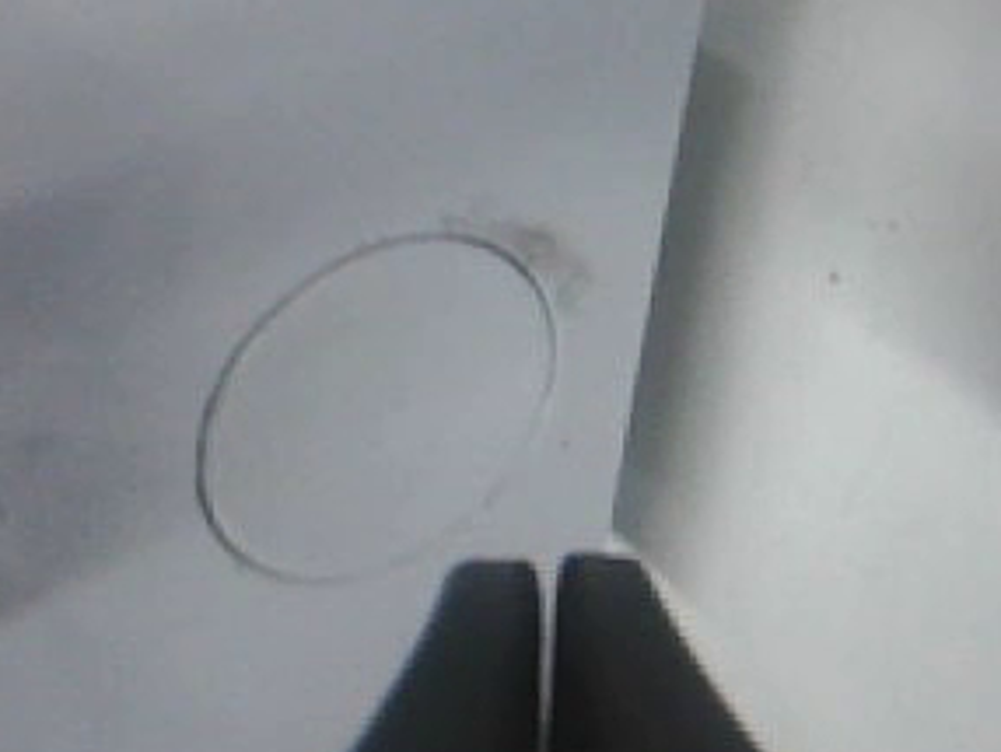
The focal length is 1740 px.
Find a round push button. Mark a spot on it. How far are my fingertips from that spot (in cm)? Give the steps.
Where the fingertips would meet: pixel (532, 687), depth ≈ 12.0 cm
Round push button: pixel (379, 410), depth ≈ 15.2 cm
Forward = object depth - fingertip depth = 15.2 - 12.0 = 3.2 cm
Right of the fingertips ≈ -1.3 cm
Down from the fingertips ≈ -1.6 cm
Distance = √(forward² + right² + down²) = √(3.2² + (-1.3)² + (-1.6)²) = 3.8 cm
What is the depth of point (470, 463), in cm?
16.1
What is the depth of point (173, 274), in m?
0.13
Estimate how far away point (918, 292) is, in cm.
15.8
